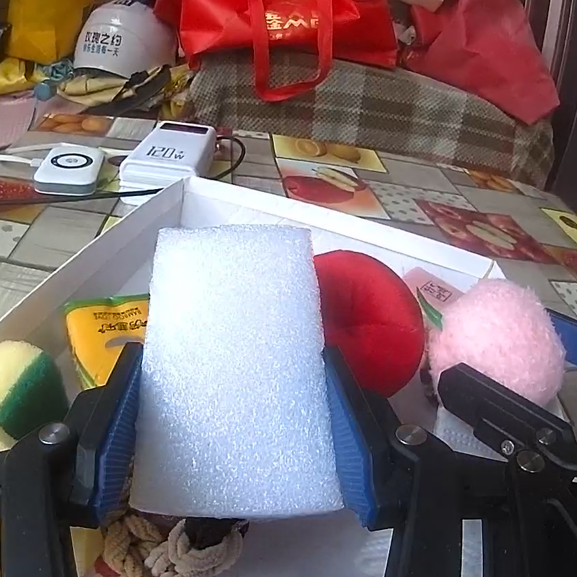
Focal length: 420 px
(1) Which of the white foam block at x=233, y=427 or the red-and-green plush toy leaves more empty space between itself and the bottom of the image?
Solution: the red-and-green plush toy
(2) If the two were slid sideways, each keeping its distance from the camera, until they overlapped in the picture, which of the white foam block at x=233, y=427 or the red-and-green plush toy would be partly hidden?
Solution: the red-and-green plush toy
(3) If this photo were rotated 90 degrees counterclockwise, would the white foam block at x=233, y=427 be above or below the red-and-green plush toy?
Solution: below
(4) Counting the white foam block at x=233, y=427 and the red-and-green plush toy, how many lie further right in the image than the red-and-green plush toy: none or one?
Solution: none
